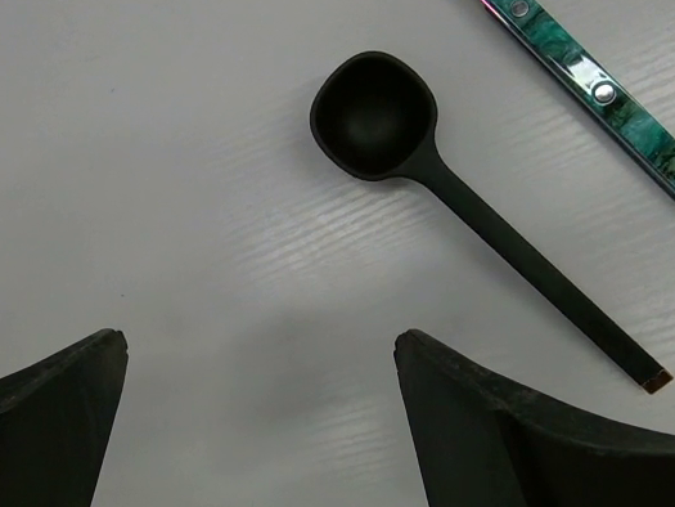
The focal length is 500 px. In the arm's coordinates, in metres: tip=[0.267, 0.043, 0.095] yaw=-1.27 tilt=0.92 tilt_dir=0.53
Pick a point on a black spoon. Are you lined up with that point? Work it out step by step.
Black spoon: pixel (374, 107)
Where the gripper would land if lowered vertically: (317, 312)
Offset right in the picture ≈ 0.028 m
Offset up in the picture ≈ 0.087 m
Picture right, in the arm's axes = (cos(yaw), sin(yaw)) = (cos(-1.27), sin(-1.27)) = (0.296, -0.955)
Picture up, in the arm's axes = (-sin(yaw), cos(yaw)) = (0.955, 0.296)
Move = offset right × picture right + offset up × picture up = 0.028 × (0.296, -0.955) + 0.087 × (0.955, 0.296) = (0.091, -0.001) m
Goal = tip + move = (0.267, 0.043) + (0.091, -0.001) = (0.358, 0.042) m
Length of the move = √(0.091² + (-0.001)²) = 0.091 m
Lined up (within 0.02 m)? 0.091 ≥ 0.02, so no
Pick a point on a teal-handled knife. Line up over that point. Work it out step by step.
Teal-handled knife: pixel (624, 117)
Where the gripper would land if lowered vertically: (317, 312)
Offset right in the picture ≈ 0.121 m
Offset up in the picture ≈ 0.077 m
Picture right, in the arm's axes = (cos(yaw), sin(yaw)) = (cos(-1.27), sin(-1.27)) = (0.296, -0.955)
Picture up, in the arm's axes = (-sin(yaw), cos(yaw)) = (0.955, 0.296)
Move = offset right × picture right + offset up × picture up = 0.121 × (0.296, -0.955) + 0.077 × (0.955, 0.296) = (0.109, -0.093) m
Goal = tip + move = (0.267, 0.043) + (0.109, -0.093) = (0.376, -0.050) m
Length of the move = √(0.109² + (-0.093)²) = 0.143 m
Lined up already (within 0.02 m)? 0.143 ≥ 0.02, so no
